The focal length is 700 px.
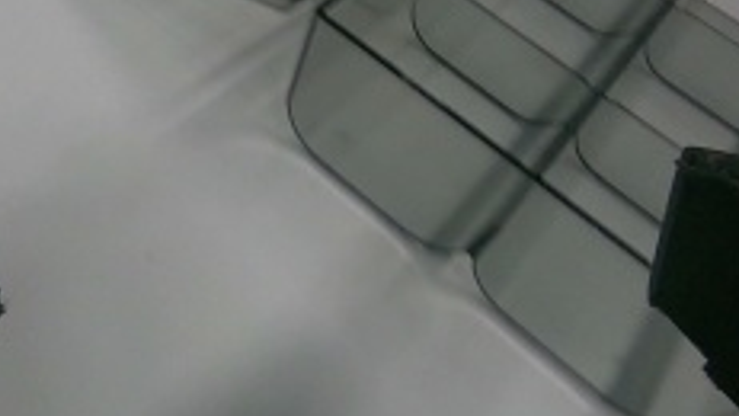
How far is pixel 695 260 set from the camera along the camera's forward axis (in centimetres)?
9.2

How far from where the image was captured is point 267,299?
164 millimetres

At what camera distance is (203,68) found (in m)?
0.191

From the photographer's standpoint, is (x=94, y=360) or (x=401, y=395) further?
(x=401, y=395)

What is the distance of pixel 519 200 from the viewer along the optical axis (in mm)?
155

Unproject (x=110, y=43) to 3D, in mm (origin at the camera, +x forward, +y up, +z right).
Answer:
(185, 46, -73)

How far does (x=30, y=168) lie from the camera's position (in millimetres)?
160

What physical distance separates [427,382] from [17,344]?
0.301 feet

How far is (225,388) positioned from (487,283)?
0.234 feet

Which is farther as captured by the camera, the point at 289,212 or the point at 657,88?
the point at 657,88

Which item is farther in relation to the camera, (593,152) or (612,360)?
(593,152)

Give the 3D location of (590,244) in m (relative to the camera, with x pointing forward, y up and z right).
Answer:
(0.153, -0.007, 0.044)

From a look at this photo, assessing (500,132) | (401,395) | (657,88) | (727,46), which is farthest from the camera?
(727,46)

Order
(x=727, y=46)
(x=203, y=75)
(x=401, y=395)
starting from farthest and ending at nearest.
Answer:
(x=727, y=46) → (x=203, y=75) → (x=401, y=395)

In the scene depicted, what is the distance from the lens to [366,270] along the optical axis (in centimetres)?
17.7

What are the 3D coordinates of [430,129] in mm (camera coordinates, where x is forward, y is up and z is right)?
(155, 17, 13)

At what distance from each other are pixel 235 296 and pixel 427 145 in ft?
0.184

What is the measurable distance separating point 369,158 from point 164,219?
0.053 metres

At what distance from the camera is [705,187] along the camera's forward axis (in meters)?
0.090

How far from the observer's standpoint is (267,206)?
176 mm

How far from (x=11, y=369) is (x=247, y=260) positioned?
0.189ft

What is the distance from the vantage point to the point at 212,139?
0.593ft

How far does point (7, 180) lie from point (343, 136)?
0.274ft
